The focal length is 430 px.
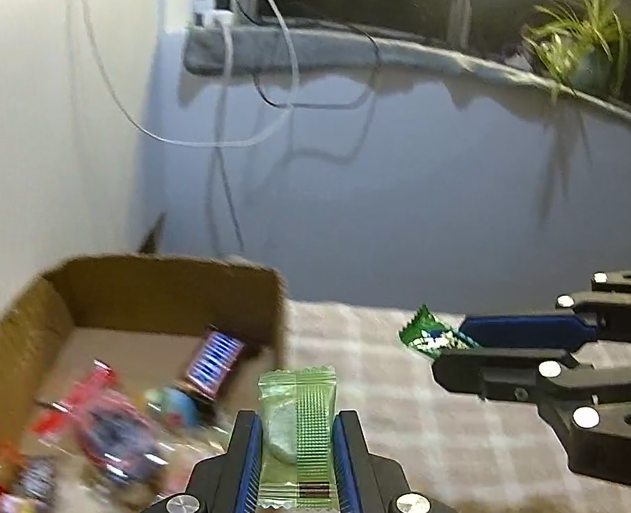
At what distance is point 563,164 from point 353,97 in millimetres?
408

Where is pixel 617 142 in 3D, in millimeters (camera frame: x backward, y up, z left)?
(-661, 243, -583)

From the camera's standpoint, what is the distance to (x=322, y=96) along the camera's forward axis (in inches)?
25.74

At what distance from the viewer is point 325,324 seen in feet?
1.075

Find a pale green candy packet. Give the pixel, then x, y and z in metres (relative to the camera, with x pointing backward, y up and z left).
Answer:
(298, 438), at (-0.116, -0.052, 0.005)

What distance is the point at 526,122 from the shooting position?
26.01 inches

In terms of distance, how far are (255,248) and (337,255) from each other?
154 mm

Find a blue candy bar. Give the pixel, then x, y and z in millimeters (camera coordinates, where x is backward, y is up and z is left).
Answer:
[213,357], at (-249, -60, 62)

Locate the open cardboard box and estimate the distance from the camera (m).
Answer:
[139, 285], 0.279 m

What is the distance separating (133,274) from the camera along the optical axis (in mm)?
275

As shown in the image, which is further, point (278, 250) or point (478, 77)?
point (278, 250)

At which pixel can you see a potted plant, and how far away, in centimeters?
(580, 38), 58.2 centimeters

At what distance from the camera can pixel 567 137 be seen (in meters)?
0.667

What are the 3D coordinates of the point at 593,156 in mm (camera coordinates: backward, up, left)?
(-680, 208, -530)

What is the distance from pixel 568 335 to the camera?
14.7 centimetres

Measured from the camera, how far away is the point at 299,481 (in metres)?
0.108

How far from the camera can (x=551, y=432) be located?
0.254 metres

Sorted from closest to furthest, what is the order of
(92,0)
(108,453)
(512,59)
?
1. (108,453)
2. (92,0)
3. (512,59)

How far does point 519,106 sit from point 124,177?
0.638m

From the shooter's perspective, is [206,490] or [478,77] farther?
[478,77]

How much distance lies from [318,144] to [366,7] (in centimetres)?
86.6
